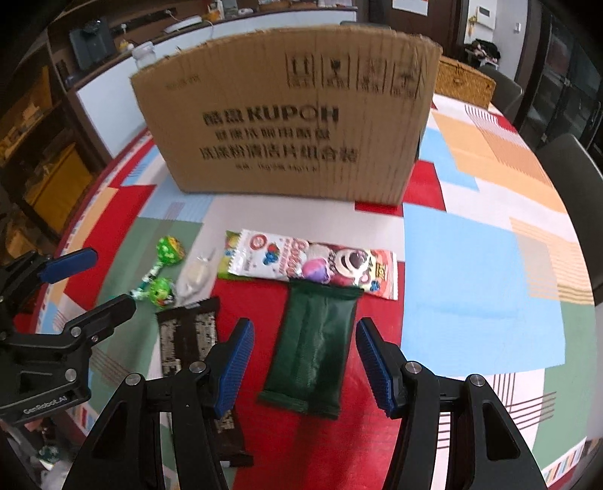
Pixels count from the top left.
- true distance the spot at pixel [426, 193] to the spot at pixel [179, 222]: 0.262 m
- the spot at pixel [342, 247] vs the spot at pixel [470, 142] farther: the spot at pixel [470, 142]
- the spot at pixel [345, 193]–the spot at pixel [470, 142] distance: 0.280 m
